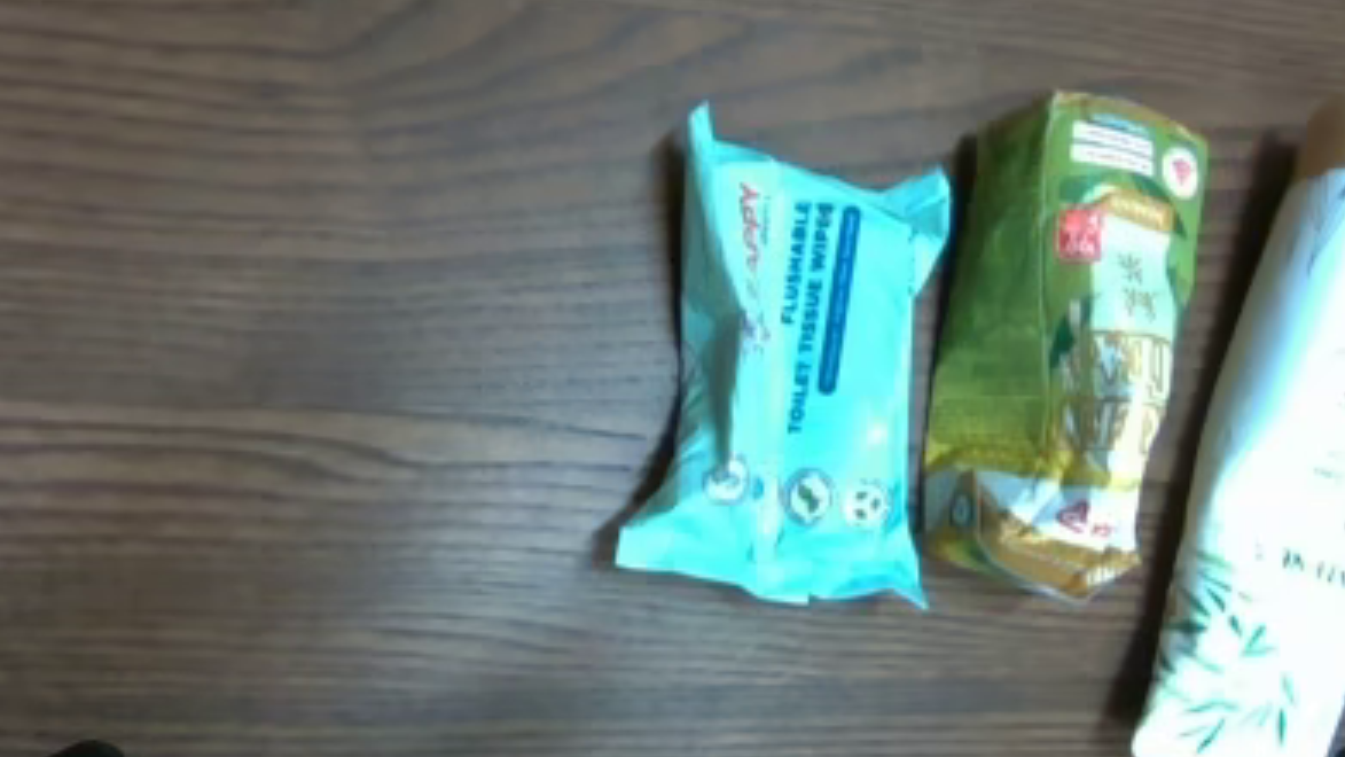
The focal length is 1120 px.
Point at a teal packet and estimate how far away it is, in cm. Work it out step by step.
Position in the image: (775, 514)
Edge pixels: (765, 598), (835, 181)
Size in pixels = √((835 - 765)² + (598 - 181)²) = 423 px
Physical size ≈ 11.0 cm
Distance = focal length × physical size / size in pixels = 1120 × 11.0 / 423 = 29.1 cm
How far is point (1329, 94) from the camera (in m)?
0.382
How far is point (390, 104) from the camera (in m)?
0.304
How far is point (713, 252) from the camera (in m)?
0.290
